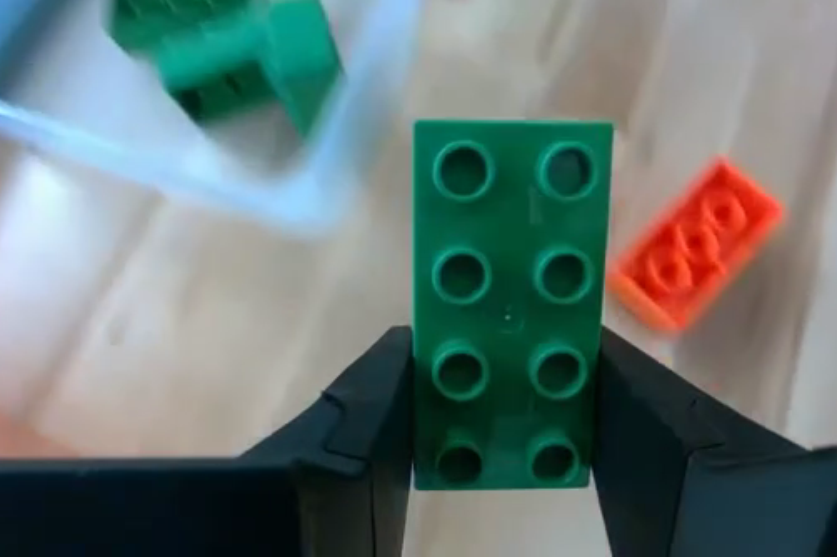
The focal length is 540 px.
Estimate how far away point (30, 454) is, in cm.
20.4
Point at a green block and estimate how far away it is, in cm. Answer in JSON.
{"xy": [509, 175], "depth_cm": 8.2}
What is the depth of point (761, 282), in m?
0.212
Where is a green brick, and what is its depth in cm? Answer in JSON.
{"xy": [302, 62], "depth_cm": 17.3}
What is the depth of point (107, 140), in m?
0.240
